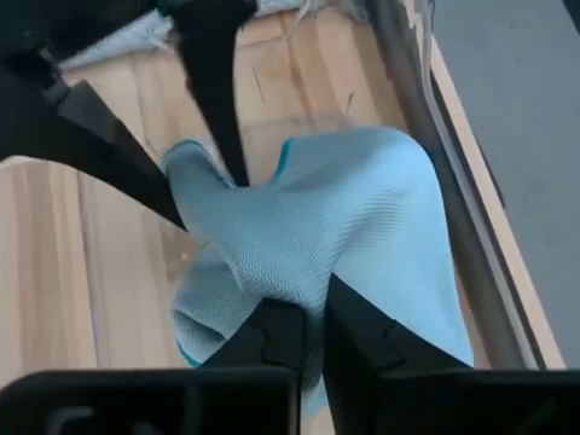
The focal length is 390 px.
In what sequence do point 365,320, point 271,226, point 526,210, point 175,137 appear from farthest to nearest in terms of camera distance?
point 526,210 → point 175,137 → point 271,226 → point 365,320

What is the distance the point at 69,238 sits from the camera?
0.27m

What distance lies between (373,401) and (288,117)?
0.25 meters

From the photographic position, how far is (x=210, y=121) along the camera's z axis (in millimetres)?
157

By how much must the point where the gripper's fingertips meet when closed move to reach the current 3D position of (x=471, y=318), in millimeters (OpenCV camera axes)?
(105, 43, 135)

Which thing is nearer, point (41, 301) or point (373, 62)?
point (41, 301)

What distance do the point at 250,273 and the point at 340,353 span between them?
0.03 metres

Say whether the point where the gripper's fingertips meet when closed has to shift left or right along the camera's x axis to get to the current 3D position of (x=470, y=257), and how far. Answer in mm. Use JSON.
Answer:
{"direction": "right", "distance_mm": 109}

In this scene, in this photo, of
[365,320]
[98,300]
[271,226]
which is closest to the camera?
[365,320]

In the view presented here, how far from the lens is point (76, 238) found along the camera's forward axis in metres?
0.27

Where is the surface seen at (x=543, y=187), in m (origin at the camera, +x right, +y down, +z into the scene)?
(0.751, -0.088, 1.174)

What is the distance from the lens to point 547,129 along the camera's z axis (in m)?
1.23

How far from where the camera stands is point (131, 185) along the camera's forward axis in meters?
0.16

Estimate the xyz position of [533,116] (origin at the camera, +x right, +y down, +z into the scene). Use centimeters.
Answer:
(76.5, -31.7, 124.3)

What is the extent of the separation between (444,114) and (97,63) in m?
0.27

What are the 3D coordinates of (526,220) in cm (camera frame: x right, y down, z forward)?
(68.6, 0.9, 114.9)

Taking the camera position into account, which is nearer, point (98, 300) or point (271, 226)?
point (271, 226)

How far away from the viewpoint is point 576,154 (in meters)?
1.20

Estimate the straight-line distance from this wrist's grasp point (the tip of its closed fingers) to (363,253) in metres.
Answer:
0.02

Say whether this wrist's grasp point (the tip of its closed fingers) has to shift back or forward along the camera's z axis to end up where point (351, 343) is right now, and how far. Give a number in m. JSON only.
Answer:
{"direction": "back", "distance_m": 0.035}

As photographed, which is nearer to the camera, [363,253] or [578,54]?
[363,253]

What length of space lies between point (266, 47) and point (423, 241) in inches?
9.17

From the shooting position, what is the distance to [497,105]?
1.26 metres

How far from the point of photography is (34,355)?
245mm

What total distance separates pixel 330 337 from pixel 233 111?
104 millimetres

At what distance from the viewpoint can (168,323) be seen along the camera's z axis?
0.821ft

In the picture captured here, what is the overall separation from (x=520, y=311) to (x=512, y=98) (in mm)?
1250
